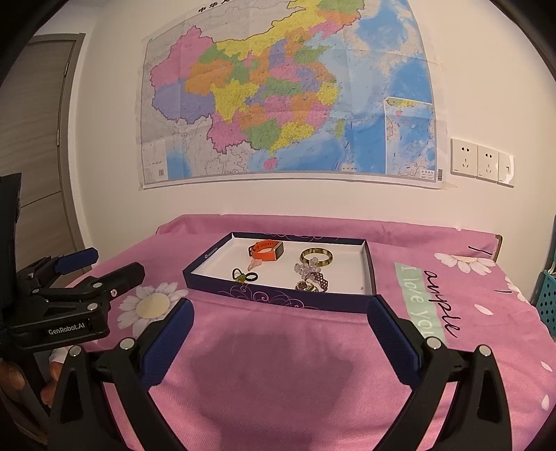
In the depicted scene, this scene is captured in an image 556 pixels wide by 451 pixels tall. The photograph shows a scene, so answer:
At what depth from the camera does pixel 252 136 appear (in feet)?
1.596

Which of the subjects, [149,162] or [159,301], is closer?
[159,301]

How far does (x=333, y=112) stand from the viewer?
1.347 ft

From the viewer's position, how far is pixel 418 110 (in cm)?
34.5

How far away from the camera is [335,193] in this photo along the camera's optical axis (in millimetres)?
485

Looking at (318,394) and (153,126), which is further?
(153,126)

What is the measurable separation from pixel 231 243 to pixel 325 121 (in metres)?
0.357

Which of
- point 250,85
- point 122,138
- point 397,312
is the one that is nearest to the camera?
point 397,312

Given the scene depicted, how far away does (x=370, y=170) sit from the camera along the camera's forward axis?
44.0cm

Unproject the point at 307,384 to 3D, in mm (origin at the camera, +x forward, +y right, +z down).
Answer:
(170, 27, 140)

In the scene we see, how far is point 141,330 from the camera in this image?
0.232 m

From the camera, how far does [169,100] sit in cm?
50.3

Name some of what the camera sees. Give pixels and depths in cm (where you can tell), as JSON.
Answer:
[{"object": "shallow navy cardboard tray", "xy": [278, 298], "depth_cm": 28.5}, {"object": "orange strap watch", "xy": [266, 250]}, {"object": "gold bangle", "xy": [316, 257]}]

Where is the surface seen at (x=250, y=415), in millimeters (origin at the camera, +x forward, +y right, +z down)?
(140, -25, 155)

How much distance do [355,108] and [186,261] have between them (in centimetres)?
50.6

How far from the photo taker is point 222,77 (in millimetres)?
437

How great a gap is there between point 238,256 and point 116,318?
0.268 m

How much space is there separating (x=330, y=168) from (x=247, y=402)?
0.470m
